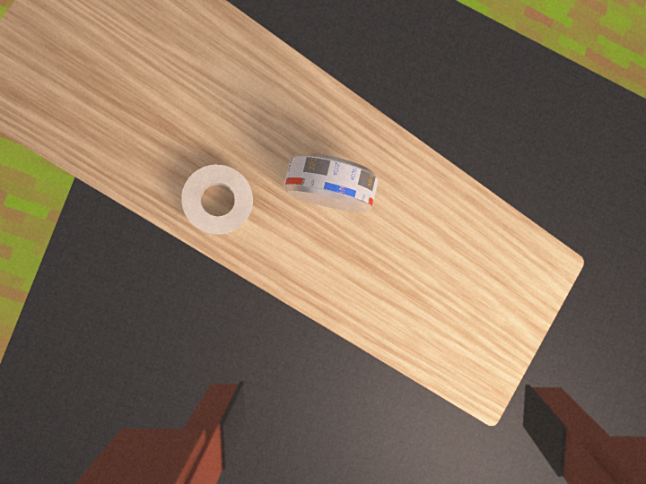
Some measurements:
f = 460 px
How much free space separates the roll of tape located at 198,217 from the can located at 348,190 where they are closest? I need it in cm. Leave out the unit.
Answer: 3.2
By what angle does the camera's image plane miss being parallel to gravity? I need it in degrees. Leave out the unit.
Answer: 78
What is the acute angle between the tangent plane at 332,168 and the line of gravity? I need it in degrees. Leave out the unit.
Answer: 77
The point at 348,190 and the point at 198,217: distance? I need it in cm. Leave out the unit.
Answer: 14.5
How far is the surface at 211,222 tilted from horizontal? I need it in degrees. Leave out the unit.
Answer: 0
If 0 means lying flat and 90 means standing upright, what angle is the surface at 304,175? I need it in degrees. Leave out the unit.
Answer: 45
